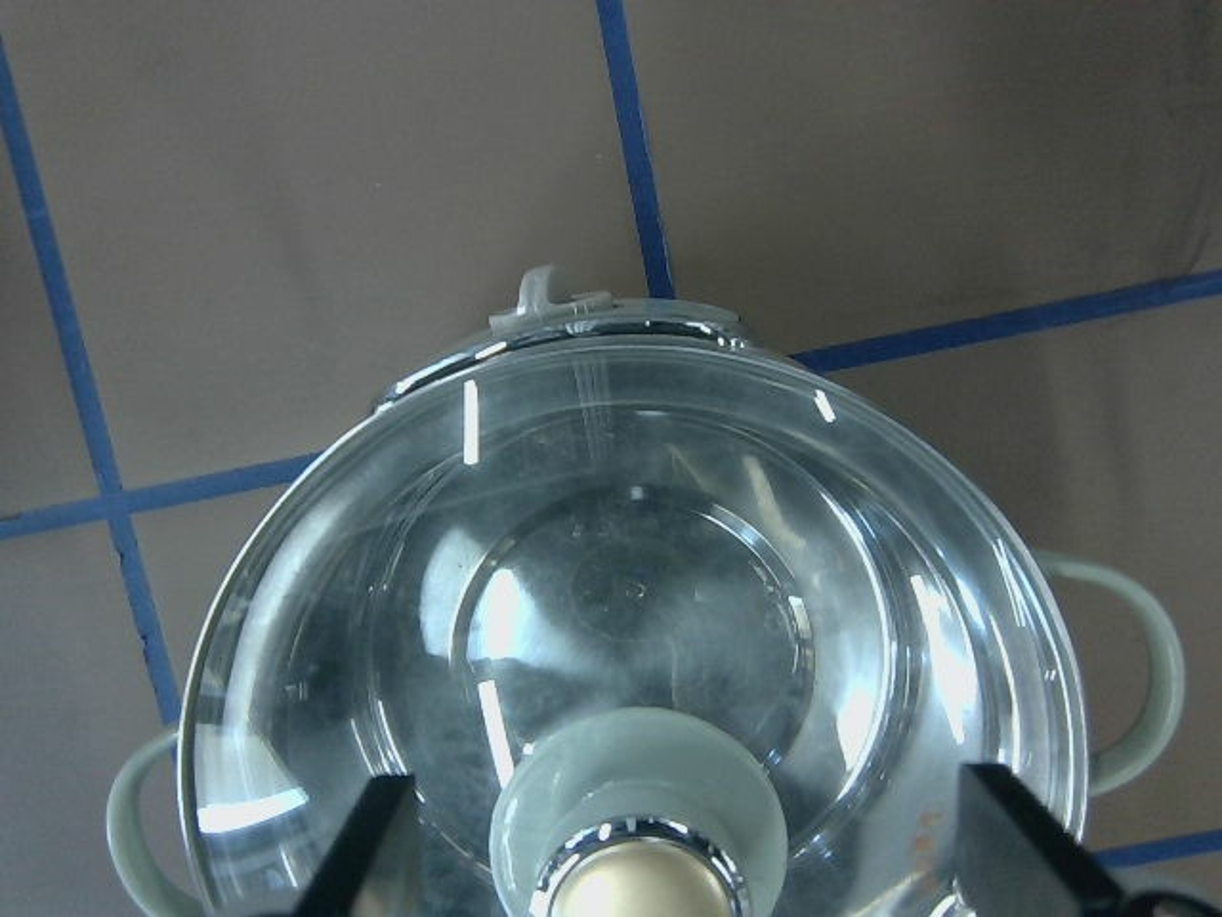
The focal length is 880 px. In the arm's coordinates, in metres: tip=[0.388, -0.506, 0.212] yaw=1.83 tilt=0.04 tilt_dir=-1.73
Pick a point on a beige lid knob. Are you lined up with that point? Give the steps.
Beige lid knob: pixel (634, 877)
Where the gripper would land: (667, 594)
Offset right in the picture ≈ -0.009 m
Offset up in the picture ≈ -0.027 m
Picture right, in the arm's axes = (cos(yaw), sin(yaw)) = (cos(1.83), sin(1.83)) = (-0.256, 0.967)
Picture up, in the arm's axes = (-sin(yaw), cos(yaw)) = (-0.967, -0.256)
Move = offset right × picture right + offset up × picture up = -0.009 × (-0.256, 0.967) + (-0.027) × (-0.967, -0.256) = (0.028, -0.002) m
New position = tip + move = (0.388, -0.506) + (0.028, -0.002) = (0.416, -0.508) m
Distance to move = √(0.028² + (-0.002)²) = 0.028 m
Lined up (within 0.02 m)? 0.028 ≥ 0.02, so no
